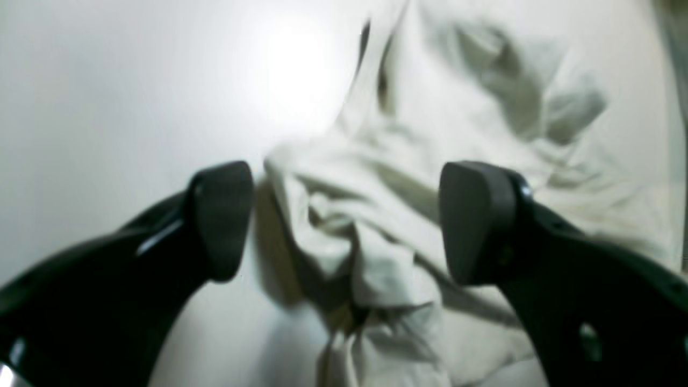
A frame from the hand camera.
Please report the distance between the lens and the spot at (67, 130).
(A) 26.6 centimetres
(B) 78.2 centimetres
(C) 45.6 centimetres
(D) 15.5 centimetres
D
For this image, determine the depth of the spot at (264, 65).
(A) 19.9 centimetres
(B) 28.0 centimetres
A
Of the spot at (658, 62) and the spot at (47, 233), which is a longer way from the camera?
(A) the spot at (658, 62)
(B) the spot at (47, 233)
A
